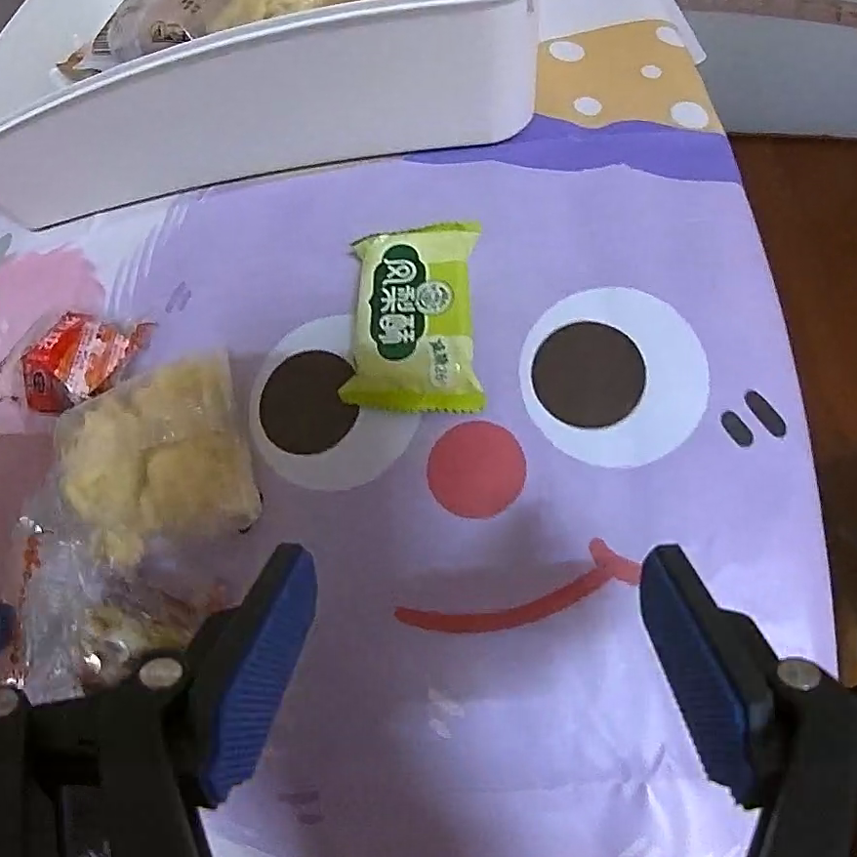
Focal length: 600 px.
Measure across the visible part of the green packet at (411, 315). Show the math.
Physical size ≈ 6.6 cm
Opposite edges: (411, 230), (411, 411)
Apparent size = 411 − 230 = 181 px
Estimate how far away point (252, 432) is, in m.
0.211
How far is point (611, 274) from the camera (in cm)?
21.8
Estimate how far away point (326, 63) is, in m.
0.187
